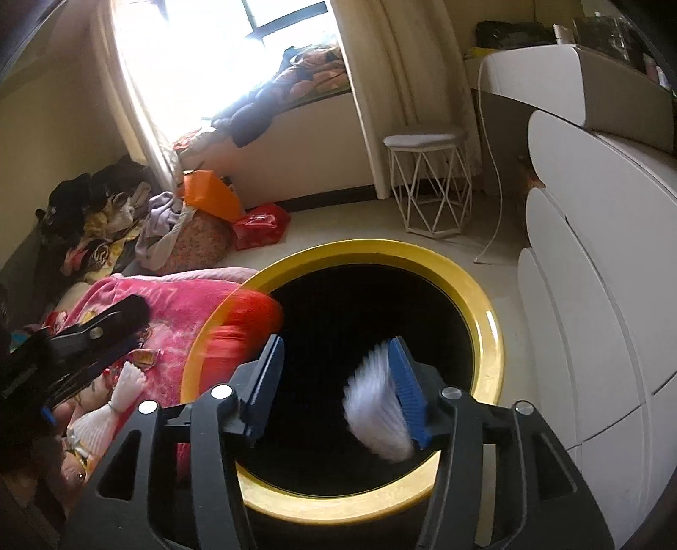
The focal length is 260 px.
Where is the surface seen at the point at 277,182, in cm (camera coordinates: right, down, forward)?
(-36.4, -58.6, 150.0)

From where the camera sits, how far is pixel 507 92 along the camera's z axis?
442 millimetres

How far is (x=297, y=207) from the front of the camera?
63.23 inches

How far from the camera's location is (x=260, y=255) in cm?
138.3

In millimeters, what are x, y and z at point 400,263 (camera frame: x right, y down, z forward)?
(63, -14, 254)

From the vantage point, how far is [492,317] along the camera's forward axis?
0.519 ft

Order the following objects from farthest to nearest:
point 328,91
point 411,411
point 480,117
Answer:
1. point 328,91
2. point 480,117
3. point 411,411

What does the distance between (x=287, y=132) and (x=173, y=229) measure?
0.833m

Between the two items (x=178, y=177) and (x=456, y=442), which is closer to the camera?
(x=456, y=442)

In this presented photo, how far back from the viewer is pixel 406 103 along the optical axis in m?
0.940

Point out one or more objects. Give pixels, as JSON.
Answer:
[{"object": "white foam net sleeve", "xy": [381, 414]}, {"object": "white wire-frame stool", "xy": [431, 185]}]

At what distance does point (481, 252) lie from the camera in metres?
0.897

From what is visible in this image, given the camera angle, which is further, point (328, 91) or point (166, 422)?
point (328, 91)

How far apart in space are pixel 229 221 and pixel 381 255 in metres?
1.446

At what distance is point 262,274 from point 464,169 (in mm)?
901

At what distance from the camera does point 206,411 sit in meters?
0.063

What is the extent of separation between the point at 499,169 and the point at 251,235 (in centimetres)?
139.7

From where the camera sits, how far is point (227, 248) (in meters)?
1.533
